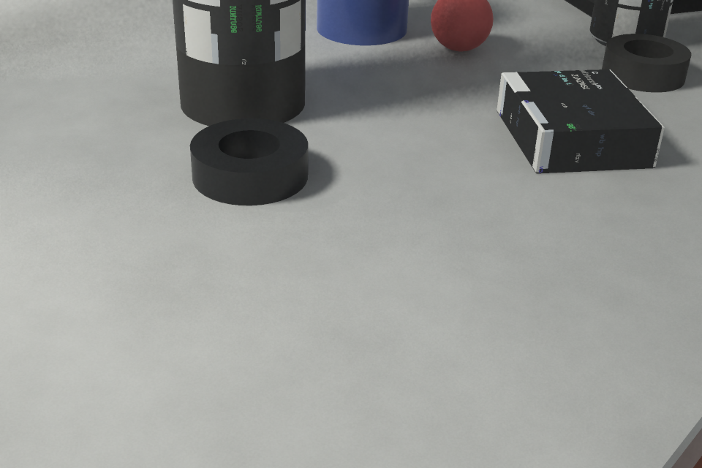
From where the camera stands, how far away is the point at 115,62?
24.51 inches

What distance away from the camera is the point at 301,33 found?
0.541 m

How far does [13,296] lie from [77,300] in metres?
0.028

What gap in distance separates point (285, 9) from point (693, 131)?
25.2 cm

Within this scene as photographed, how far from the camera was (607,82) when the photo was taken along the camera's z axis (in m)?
0.553

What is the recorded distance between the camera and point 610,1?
2.141ft

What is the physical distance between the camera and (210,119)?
54.5 cm

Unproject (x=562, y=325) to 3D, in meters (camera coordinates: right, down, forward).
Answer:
(0.090, 0.039, 0.400)

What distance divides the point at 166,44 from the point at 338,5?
0.122 metres

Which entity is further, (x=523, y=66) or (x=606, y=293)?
(x=523, y=66)

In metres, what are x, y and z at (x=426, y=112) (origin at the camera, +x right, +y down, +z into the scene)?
(0.046, -0.074, 0.571)

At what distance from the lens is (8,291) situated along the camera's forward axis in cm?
40.8

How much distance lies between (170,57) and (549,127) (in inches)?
10.63

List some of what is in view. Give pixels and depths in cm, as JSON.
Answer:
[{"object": "box", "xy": [578, 121], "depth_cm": 50.7}]

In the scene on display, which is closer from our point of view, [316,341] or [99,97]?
[316,341]

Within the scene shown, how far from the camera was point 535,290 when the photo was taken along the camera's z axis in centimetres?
42.0

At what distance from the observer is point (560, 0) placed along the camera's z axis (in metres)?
0.755

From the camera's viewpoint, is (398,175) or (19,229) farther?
(398,175)
